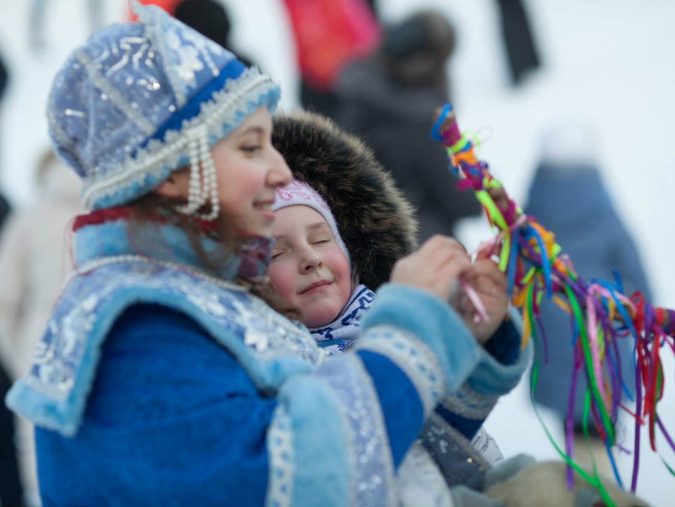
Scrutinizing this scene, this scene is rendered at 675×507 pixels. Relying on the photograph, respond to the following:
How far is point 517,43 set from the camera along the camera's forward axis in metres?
15.5

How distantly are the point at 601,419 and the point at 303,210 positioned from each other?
111 cm

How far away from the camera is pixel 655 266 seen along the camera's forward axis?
11912 mm

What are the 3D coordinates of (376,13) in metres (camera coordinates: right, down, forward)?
(0.31, -1.88, 14.66)

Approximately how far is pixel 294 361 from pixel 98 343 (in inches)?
14.1

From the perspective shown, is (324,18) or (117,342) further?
(324,18)

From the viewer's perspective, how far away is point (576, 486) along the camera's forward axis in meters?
2.85

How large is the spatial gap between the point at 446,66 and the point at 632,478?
6165mm

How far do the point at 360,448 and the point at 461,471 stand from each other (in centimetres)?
61

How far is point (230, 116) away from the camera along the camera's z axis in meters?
2.78

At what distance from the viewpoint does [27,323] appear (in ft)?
25.4

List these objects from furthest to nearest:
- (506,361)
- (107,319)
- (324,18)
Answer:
(324,18) → (506,361) → (107,319)

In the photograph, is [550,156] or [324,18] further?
[324,18]

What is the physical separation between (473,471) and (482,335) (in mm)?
253

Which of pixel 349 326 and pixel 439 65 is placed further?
pixel 439 65

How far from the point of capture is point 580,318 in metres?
2.90

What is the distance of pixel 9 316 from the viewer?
7.80 m

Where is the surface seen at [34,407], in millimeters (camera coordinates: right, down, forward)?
(-425, 216, 2611)

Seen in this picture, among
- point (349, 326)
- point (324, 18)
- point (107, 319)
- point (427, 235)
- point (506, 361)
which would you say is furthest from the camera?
point (324, 18)

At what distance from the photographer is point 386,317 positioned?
2.75 metres

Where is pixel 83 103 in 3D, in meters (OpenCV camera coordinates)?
(-0.38, -0.23, 2.82)

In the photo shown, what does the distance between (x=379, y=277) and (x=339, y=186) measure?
0.23m

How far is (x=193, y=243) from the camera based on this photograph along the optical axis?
2.85m
